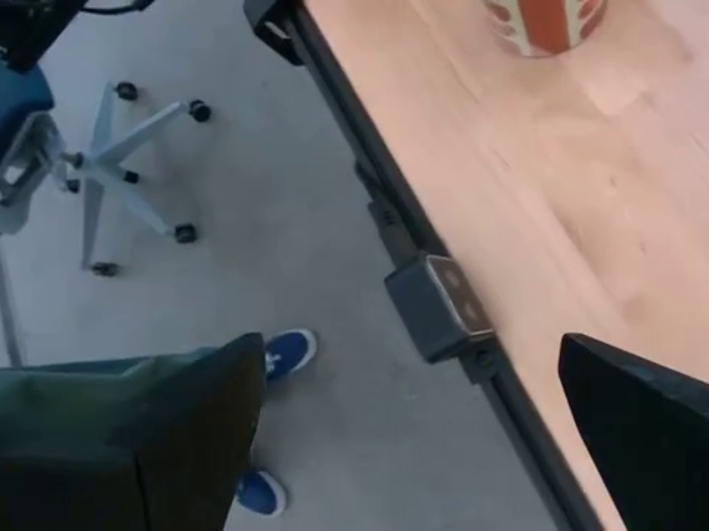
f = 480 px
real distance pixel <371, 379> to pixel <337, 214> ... 0.4 m
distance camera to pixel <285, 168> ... 1.4 m
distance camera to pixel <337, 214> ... 1.3 m
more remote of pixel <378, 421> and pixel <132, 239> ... pixel <132, 239>
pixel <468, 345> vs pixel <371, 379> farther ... pixel <371, 379>
